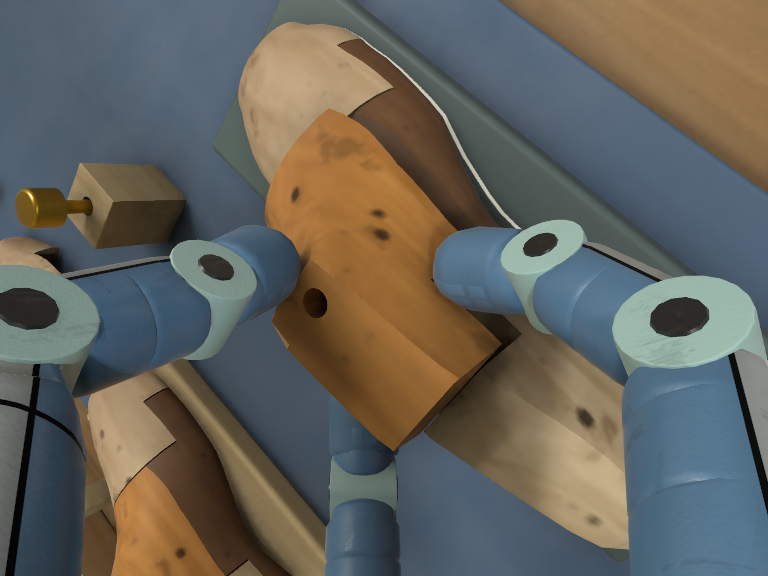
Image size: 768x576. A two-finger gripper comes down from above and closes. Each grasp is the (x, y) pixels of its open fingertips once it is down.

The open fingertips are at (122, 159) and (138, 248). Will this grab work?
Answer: No

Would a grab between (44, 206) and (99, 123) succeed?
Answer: No

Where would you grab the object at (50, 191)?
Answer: [[90, 162], [100, 247]]

